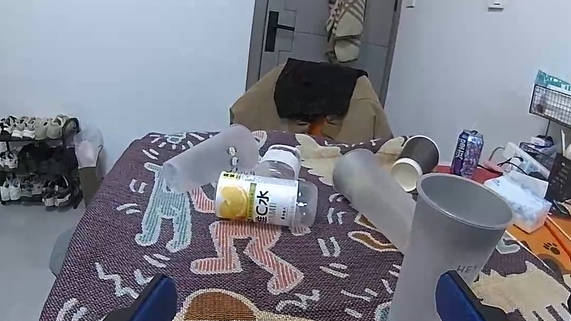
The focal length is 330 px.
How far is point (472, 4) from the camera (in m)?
1.20
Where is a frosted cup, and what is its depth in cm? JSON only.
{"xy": [459, 225], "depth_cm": 20.6}
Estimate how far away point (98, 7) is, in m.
1.36
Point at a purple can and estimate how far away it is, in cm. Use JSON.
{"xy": [468, 149], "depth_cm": 69.6}
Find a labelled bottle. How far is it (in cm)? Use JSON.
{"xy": [244, 197], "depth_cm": 40.9}
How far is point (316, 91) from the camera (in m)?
1.15
